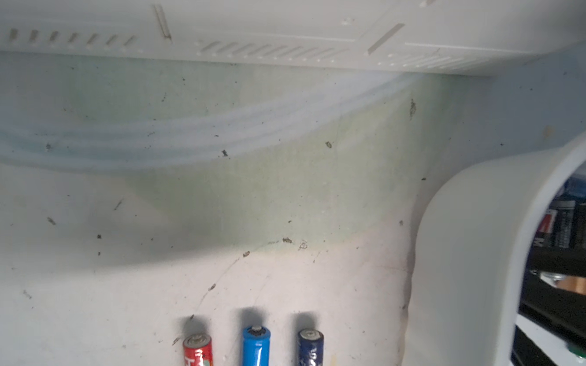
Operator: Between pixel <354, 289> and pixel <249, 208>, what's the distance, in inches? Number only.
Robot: 2.7
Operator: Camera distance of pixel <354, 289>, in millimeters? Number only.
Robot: 154
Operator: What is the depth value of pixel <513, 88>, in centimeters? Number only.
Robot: 17.1
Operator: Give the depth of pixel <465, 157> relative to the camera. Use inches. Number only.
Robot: 6.5
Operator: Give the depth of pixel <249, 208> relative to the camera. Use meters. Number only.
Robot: 0.140
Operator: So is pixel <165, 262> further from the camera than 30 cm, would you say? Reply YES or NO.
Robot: NO
